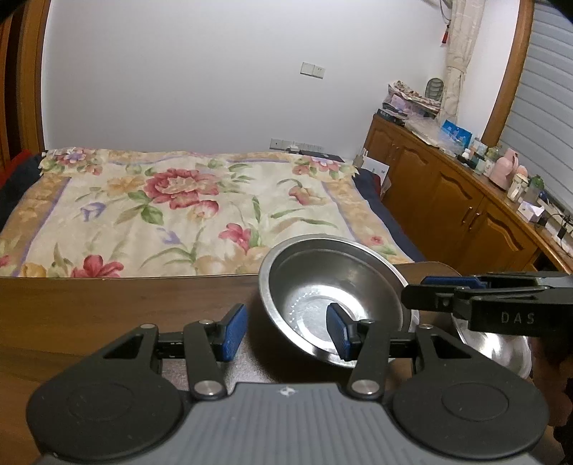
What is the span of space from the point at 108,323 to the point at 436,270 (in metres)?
0.368

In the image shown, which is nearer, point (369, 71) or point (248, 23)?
point (248, 23)

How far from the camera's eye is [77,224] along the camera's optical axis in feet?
1.809

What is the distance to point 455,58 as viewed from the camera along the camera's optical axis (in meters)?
1.229

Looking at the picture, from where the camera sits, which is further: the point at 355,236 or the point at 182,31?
the point at 182,31

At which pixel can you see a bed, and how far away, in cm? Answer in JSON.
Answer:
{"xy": [179, 215], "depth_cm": 69.5}

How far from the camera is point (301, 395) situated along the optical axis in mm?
60

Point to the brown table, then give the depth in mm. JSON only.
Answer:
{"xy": [107, 315], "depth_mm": 170}

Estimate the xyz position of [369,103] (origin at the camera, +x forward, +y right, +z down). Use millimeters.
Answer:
(1723, 579, -1083)

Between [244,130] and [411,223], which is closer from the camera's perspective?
[411,223]

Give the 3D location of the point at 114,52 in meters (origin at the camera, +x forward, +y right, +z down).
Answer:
(1.008, -1.054, -1.180)

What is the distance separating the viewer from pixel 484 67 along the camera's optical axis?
1.135 m

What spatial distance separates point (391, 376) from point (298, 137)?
1853 mm

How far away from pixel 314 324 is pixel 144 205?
68.3 centimetres

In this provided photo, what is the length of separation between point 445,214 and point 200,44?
170.3 centimetres

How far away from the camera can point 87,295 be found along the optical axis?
176 millimetres

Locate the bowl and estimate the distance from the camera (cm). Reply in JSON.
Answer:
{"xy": [315, 279], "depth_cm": 22.9}

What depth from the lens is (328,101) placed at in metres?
1.662

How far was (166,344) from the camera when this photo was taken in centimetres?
8.8

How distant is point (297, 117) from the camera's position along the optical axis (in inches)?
66.93
